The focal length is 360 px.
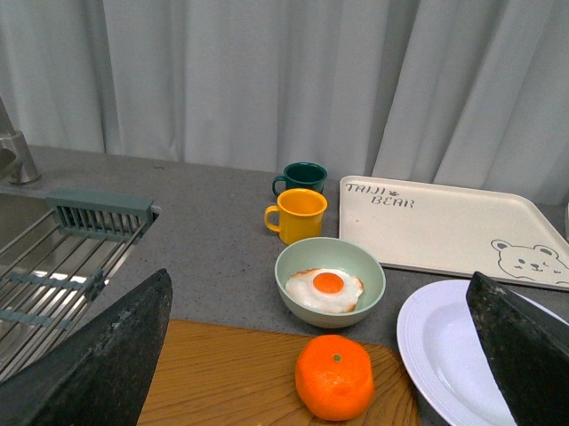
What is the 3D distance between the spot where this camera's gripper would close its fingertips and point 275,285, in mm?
395

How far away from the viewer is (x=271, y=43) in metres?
0.631

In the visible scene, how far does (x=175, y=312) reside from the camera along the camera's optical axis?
440mm

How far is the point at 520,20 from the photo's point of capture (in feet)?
1.789

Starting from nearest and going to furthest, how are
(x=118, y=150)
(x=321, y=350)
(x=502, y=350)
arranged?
(x=502, y=350) < (x=321, y=350) < (x=118, y=150)

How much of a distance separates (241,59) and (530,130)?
0.548m

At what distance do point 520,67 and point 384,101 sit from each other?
0.222m

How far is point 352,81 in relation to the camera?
25.37 inches

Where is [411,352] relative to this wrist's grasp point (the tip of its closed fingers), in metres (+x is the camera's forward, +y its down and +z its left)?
(0.273, 0.125, -0.125)

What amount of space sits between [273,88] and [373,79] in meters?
0.186

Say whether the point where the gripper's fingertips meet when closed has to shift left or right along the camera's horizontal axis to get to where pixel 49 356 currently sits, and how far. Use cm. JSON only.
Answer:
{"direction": "left", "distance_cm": 5.4}

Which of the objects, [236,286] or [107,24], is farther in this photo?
[107,24]

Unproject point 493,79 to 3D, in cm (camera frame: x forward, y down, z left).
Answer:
(59.5, -23.6, -35.6)

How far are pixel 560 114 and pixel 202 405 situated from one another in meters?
0.732

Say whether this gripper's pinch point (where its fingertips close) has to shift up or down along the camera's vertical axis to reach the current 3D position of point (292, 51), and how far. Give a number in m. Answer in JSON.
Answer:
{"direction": "up", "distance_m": 0.324}

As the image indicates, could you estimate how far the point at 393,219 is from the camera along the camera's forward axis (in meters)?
0.641

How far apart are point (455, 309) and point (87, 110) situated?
79.6 centimetres

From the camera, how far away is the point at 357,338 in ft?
1.397

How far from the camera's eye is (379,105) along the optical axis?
26.73 inches

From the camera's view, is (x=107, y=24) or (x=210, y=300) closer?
(x=210, y=300)

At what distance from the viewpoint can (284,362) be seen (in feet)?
1.242

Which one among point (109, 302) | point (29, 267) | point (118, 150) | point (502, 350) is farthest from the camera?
point (118, 150)

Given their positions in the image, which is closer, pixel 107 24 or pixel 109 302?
pixel 109 302

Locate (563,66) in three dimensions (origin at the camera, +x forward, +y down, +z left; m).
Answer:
(0.582, -0.252, -0.462)

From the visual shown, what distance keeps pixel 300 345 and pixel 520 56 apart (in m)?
0.575

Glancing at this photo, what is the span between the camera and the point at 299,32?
62.8cm

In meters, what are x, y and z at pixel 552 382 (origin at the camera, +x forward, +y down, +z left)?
(0.071, 0.033, -0.054)
